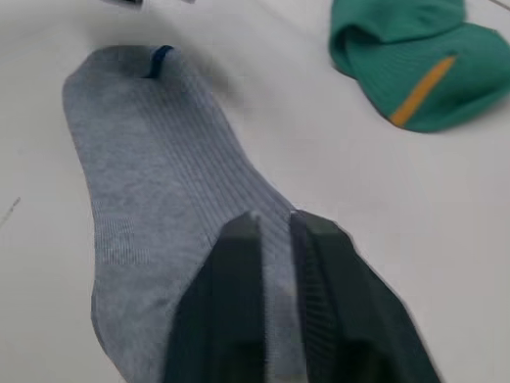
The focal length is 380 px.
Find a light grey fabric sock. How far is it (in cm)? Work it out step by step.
Pixel: (170, 175)
Edge pixels: (95, 228), (288, 203)
Span in pixels = sqrt((288 - 95)^2 + (228 - 203)^2) = 195 px
Actual span ≈ 8.4 cm
Distance from the camera = focal length * actual span / span in pixels = 380 * 8.4 / 195 = 16.4 cm
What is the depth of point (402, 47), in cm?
22.4
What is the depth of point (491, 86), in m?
0.199
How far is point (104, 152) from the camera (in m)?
0.192
